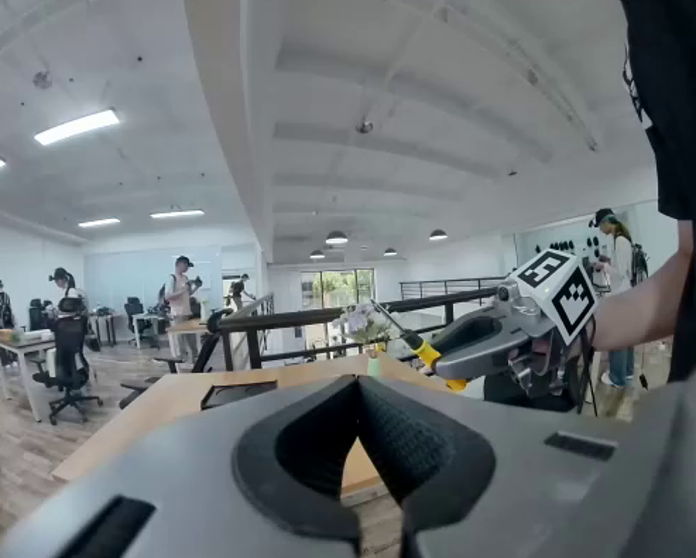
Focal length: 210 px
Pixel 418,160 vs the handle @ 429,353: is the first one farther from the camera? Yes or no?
Yes
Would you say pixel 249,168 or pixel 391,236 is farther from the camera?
Pixel 391,236
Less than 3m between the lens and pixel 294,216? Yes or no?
No
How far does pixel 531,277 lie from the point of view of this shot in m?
0.19m
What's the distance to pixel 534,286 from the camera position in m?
0.17m
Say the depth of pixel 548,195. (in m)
3.96m
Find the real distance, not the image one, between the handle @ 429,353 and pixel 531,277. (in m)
0.14m
